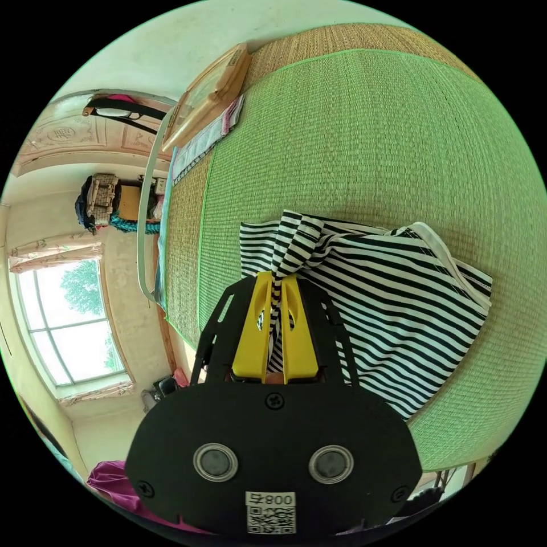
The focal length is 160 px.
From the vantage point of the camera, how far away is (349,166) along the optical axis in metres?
0.127

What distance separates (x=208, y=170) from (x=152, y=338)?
377.0 centimetres

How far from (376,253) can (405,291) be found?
4.0 centimetres

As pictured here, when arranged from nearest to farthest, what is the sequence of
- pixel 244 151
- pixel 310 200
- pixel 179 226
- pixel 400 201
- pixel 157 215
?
pixel 400 201 < pixel 310 200 < pixel 244 151 < pixel 179 226 < pixel 157 215

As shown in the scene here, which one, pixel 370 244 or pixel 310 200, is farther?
pixel 310 200

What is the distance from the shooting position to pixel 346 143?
0.402ft

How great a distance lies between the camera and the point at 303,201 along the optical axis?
163mm

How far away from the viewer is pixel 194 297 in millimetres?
336

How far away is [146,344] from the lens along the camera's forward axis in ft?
8.373

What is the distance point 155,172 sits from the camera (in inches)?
48.43

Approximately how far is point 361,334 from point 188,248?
38.1 cm

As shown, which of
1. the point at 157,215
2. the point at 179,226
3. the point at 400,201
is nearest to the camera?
the point at 400,201

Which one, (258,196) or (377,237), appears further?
(258,196)

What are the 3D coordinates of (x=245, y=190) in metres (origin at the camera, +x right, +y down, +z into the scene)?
(-0.044, -0.131, 0.215)

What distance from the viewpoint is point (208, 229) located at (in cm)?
28.0

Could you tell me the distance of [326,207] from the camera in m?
0.148

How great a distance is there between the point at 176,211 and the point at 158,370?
4.193 metres

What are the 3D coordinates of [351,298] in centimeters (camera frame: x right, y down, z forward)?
(6.9, 1.8, 13.4)

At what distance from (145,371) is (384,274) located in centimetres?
440.4

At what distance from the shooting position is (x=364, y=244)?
11.9cm

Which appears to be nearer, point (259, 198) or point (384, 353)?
point (384, 353)

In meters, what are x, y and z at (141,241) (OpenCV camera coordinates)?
(-0.549, -0.150, 0.501)

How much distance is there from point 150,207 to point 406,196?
232.9 cm
